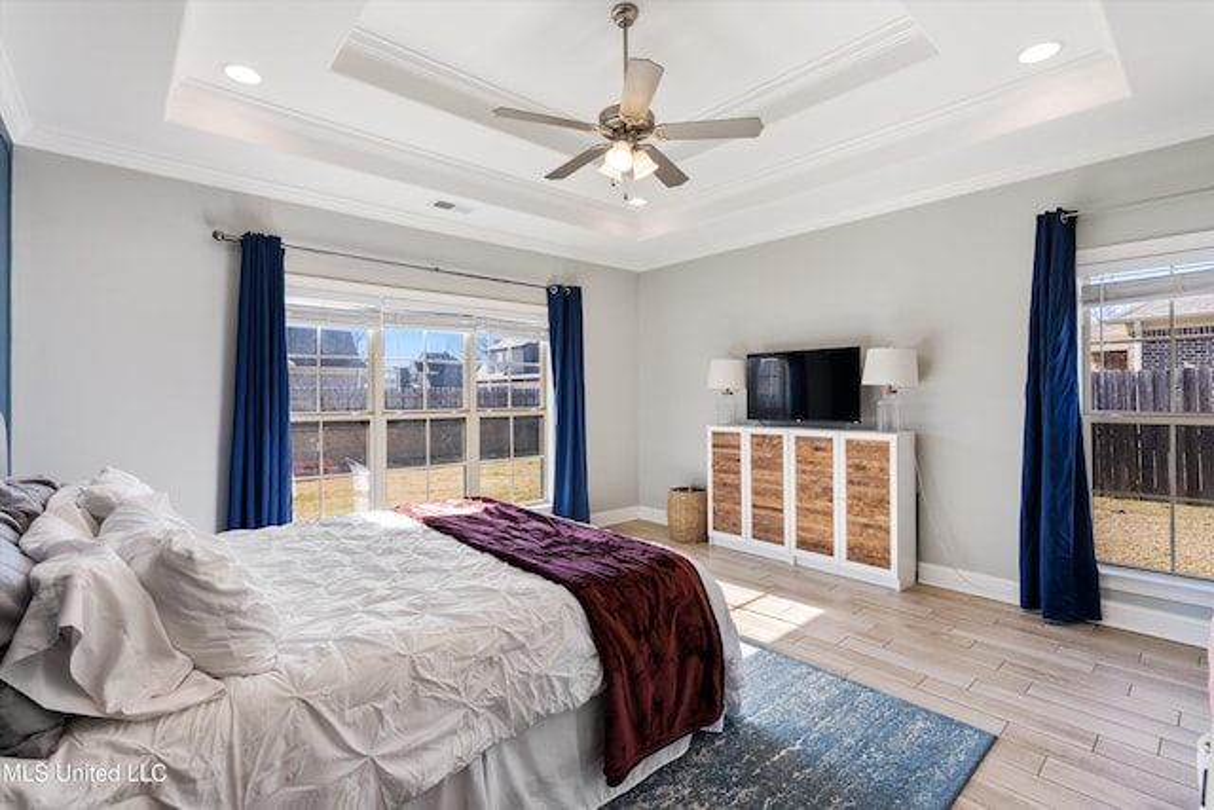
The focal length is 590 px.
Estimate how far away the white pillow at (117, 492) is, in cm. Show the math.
Edges: (80, 507), (136, 476)
Real size ≈ 22.9 cm
Size in pixels = √((136 - 80)² + (507 - 476)²) = 64 px
Depth = focal length × real size / size in pixels = 590 × 22.9 / 64 = 211.1 cm
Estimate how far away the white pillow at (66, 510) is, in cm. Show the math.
Edges: (45, 506), (99, 528)
Real size ≈ 19.6 cm
Size in pixels = √((99 - 45)² + (528 - 506)²) = 58 px
Depth = focal length × real size / size in pixels = 590 × 19.6 / 58 = 199.4 cm
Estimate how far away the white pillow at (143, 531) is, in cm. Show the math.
Edges: (99, 540), (169, 500)
Real size ≈ 25.7 cm
Size in pixels = √((169 - 99)² + (540 - 500)²) = 81 px
Depth = focal length × real size / size in pixels = 590 × 25.7 / 81 = 187.2 cm
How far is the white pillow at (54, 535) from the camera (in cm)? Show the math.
Edges: (20, 547), (88, 530)
Real size ≈ 18.6 cm
Size in pixels = √((88 - 20)² + (547 - 530)²) = 70 px
Depth = focal length × real size / size in pixels = 590 × 18.6 / 70 = 156.8 cm
